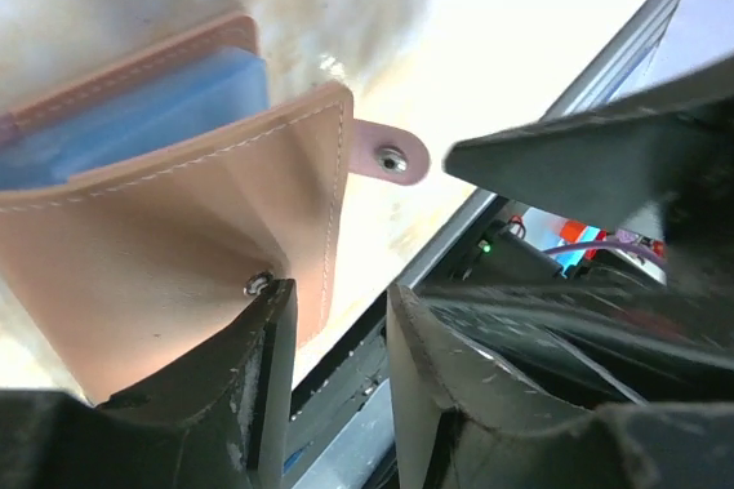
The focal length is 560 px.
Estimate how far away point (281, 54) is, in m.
0.154
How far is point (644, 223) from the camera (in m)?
0.178
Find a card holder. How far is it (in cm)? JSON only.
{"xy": [147, 190], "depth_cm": 10.3}
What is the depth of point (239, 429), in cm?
7.4
